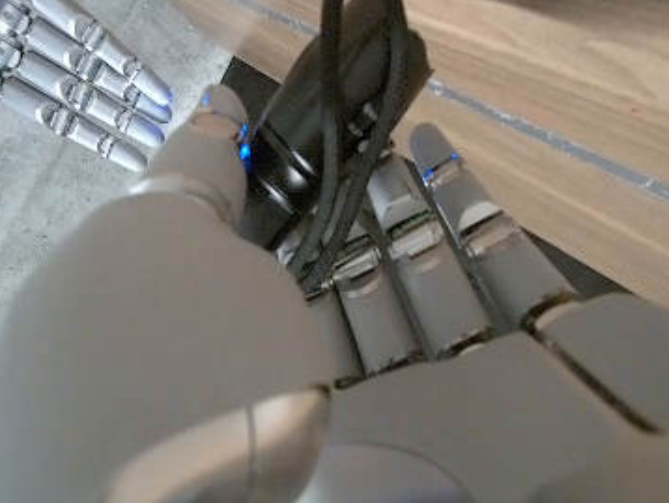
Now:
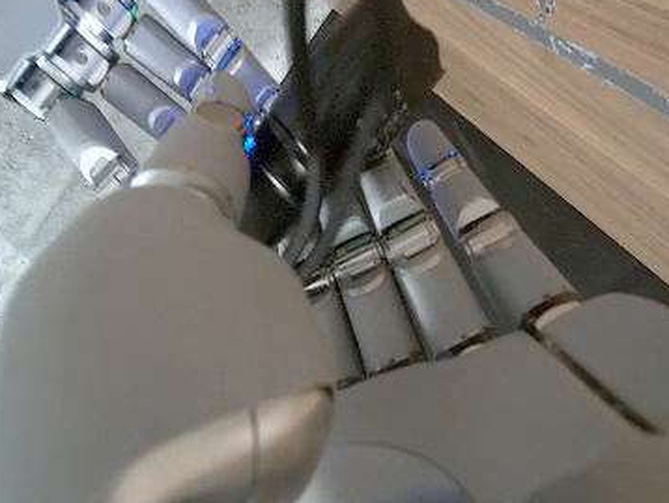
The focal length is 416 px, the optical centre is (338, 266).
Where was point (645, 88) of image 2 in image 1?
[479, 103]
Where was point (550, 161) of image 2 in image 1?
hidden
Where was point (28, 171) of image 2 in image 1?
out of view
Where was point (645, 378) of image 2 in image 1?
on the gripper
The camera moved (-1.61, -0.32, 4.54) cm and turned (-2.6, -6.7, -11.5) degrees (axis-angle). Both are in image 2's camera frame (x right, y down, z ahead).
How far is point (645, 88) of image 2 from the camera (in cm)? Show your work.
In image 1: (479, 103)
Lens distortion: small, but non-square pixels can throw off triangulation
Estimated depth: about 23.2 cm
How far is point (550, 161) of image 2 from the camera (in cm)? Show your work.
In image 1: hidden, so can't triangulate
Estimated depth: about 43.7 cm
